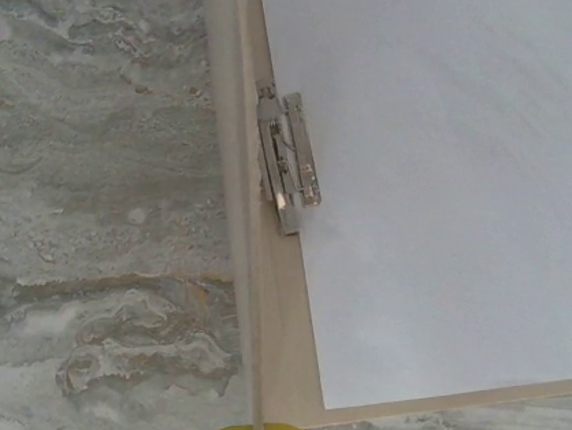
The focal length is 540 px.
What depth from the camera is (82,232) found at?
0.32 meters

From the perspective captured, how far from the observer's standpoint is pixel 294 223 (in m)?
0.30

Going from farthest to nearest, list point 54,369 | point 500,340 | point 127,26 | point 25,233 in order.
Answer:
1. point 127,26
2. point 25,233
3. point 54,369
4. point 500,340

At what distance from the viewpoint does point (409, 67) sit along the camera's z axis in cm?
32.0

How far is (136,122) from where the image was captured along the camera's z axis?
1.097ft

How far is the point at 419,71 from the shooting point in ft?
1.05

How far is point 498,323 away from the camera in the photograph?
27.9cm

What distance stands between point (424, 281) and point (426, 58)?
12.9 centimetres

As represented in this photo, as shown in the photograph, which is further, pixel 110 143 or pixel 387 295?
pixel 110 143

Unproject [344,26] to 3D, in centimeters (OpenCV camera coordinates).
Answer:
(3.4, -11.2, 33.2)

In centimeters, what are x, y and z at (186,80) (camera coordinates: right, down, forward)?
(-6.2, -8.3, 33.7)

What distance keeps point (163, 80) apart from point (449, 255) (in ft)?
0.66

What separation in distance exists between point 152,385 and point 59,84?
0.669 feet

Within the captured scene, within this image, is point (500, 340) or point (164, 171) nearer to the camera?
point (500, 340)

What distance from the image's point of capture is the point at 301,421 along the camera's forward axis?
10.90 inches

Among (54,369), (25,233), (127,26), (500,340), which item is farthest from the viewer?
(127,26)

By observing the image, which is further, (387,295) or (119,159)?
(119,159)

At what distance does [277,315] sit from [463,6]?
0.685 ft

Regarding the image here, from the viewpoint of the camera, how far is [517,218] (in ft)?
0.96

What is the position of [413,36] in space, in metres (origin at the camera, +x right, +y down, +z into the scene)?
(0.074, -0.103, 0.325)

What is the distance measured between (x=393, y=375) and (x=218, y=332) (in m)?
0.10

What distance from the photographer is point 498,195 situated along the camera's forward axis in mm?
296

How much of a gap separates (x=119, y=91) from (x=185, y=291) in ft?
0.45
